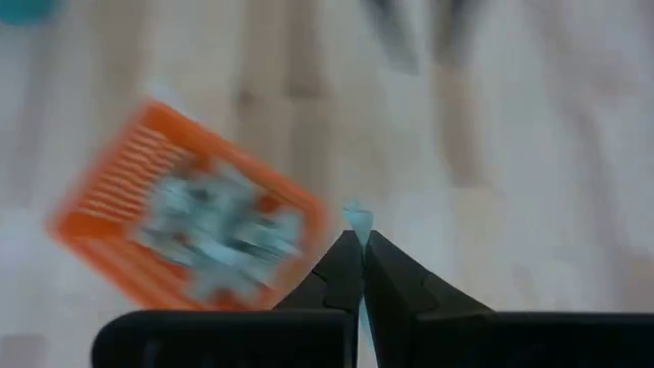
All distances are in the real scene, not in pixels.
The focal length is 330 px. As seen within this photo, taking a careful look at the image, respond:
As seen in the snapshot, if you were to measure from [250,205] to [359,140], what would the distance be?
10.5 cm

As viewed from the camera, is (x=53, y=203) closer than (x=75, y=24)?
Yes

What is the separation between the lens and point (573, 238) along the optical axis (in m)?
0.254

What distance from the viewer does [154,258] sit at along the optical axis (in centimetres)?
25.0

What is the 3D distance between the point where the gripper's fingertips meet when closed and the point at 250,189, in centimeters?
14.5

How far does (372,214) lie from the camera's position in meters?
0.263

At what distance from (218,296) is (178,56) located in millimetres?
217

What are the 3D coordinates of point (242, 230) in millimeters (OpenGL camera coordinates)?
(-57, -30, -224)

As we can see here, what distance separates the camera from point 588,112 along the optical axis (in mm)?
277

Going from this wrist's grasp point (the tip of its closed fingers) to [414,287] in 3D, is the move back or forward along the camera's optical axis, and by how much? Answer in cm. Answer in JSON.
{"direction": "back", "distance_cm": 4.2}

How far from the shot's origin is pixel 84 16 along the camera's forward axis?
12.38 inches

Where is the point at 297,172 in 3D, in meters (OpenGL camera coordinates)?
(-0.024, 0.012, -0.273)

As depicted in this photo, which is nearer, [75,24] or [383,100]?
[383,100]

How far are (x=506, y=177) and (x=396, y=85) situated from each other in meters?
0.119

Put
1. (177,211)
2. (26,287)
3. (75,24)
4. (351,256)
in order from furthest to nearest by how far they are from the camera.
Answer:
(75,24) > (26,287) > (177,211) > (351,256)

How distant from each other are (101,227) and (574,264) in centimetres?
36.2

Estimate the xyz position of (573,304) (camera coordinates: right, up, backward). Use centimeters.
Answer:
(18.3, -8.7, -24.3)

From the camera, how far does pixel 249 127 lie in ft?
0.930

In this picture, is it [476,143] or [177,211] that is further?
[476,143]

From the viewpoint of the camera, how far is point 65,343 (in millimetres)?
248

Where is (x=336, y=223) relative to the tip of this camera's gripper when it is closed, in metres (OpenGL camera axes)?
(-0.003, -0.011, -0.153)

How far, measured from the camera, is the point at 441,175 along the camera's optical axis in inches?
10.58

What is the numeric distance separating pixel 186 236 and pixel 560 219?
28.4 cm

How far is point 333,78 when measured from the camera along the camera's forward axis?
29.1 cm

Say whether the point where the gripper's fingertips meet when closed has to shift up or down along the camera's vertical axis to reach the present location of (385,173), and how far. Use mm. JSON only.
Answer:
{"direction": "up", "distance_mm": 29}

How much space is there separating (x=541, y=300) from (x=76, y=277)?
1.177ft

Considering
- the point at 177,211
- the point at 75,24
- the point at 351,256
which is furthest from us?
the point at 75,24
